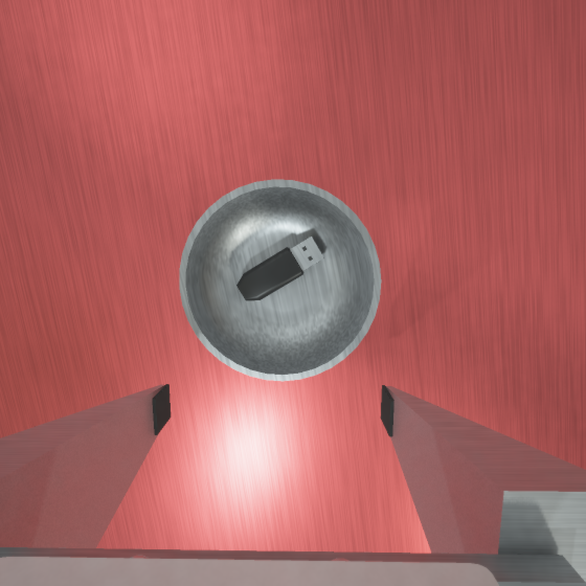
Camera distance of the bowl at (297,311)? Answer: The camera is 167 millimeters from the bowl at (297,311).
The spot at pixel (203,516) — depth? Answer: Roughly 192 millimeters from the viewpoint.
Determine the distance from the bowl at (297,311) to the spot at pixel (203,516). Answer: 134 millimeters
